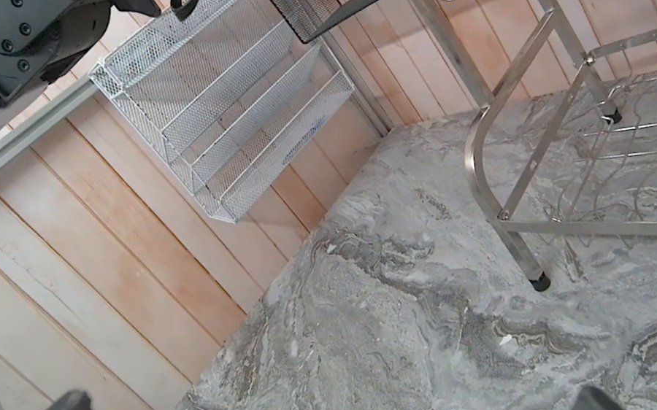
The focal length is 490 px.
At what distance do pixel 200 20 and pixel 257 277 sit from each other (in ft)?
1.498

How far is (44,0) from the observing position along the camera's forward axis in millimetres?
244

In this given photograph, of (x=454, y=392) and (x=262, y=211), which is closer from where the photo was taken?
(x=454, y=392)

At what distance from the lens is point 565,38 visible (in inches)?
20.75

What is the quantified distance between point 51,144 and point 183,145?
0.684 feet

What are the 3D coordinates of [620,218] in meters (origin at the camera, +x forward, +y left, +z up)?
(0.466, -0.277, -0.009)

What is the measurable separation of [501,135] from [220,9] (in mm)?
499

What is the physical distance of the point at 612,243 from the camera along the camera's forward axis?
454 mm

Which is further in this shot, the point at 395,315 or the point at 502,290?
the point at 395,315

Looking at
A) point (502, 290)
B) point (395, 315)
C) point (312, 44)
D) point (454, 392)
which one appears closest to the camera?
point (454, 392)

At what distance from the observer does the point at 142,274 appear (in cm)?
86.3

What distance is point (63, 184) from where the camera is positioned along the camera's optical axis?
2.614 feet

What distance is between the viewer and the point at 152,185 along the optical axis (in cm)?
86.5

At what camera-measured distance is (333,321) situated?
0.673 metres

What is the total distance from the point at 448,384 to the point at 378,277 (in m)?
0.217

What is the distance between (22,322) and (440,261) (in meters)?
0.632

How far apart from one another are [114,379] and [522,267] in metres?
0.688

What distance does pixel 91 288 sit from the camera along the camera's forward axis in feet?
2.706

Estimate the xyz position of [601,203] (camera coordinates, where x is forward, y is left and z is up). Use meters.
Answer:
(0.495, -0.275, 0.004)

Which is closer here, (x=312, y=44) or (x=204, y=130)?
(x=204, y=130)

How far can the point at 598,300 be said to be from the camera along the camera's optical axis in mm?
425

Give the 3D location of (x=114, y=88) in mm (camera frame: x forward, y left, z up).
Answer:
(759, 337, 174)

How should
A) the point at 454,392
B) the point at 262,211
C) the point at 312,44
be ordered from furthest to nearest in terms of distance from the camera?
the point at 262,211 → the point at 312,44 → the point at 454,392
